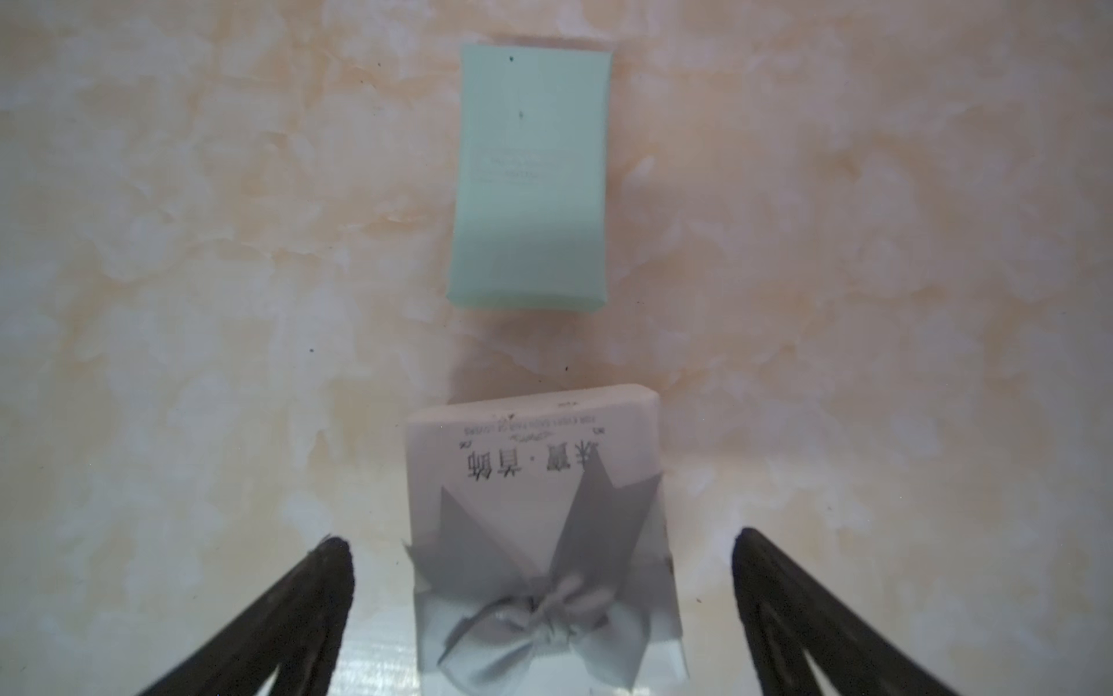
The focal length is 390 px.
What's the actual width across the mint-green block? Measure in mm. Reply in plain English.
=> Around 47 mm, I'd say.
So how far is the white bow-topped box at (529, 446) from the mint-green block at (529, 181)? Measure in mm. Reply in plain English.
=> It comes to 76 mm.
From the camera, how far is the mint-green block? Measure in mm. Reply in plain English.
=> That's 123 mm.
